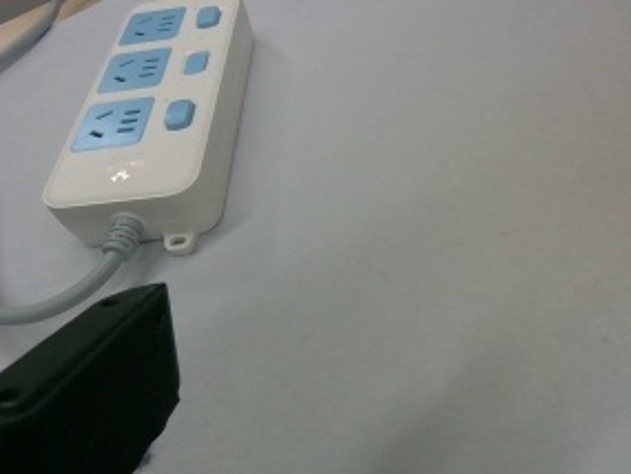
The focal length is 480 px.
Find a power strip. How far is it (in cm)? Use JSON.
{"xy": [147, 153], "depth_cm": 20.9}
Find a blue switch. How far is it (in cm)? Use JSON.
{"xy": [180, 114], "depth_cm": 21.8}
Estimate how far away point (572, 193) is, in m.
0.208
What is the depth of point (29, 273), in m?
0.217
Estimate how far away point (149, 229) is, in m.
0.208
